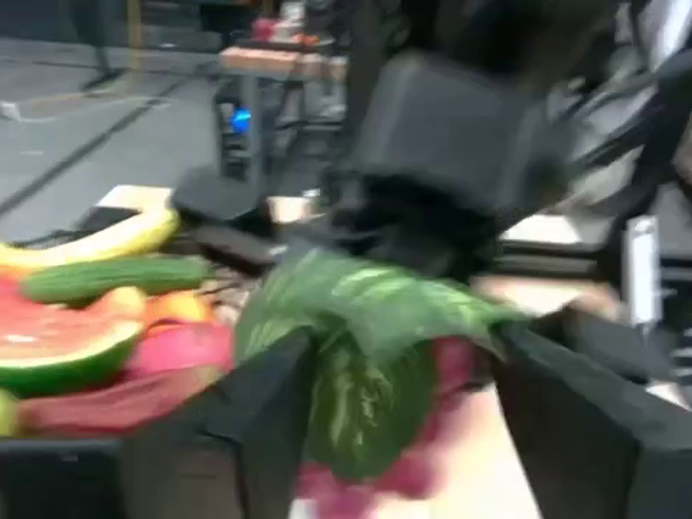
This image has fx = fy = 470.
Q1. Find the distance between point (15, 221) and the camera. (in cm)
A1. approximately 244.1 cm

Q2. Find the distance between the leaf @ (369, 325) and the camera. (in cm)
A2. approximately 10.9 cm

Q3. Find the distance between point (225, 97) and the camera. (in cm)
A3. approximately 271.6 cm

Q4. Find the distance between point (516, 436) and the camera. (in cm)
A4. approximately 9.3 cm

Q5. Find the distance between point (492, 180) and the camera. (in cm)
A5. approximately 13.3 cm

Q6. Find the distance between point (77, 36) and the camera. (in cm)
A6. approximately 441.0 cm

